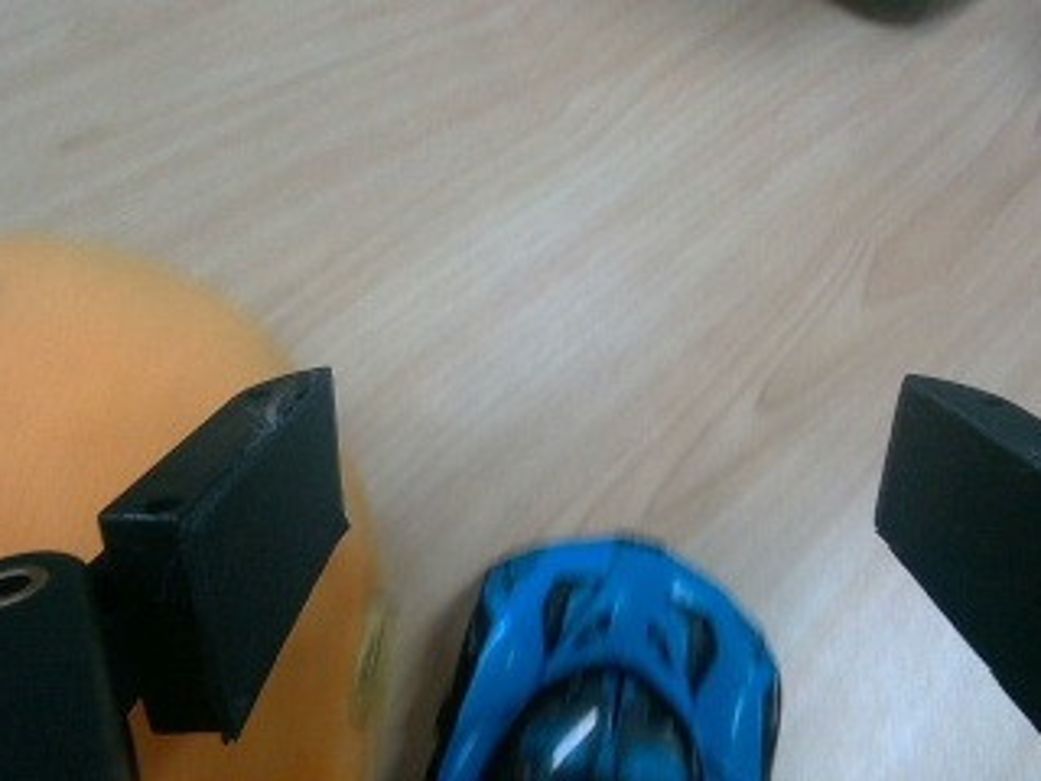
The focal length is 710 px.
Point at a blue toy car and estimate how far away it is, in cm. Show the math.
Pixel: (616, 688)
Opposite edges: (460, 658), (772, 658)
Apparent span = 772 - 460 = 312 px
Actual span ≈ 6.6 cm
Depth = focal length * actual span / apparent span = 710 * 6.6 / 312 = 15.0 cm
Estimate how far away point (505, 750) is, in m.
0.135
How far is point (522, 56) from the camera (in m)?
0.279
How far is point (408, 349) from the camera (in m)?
0.208
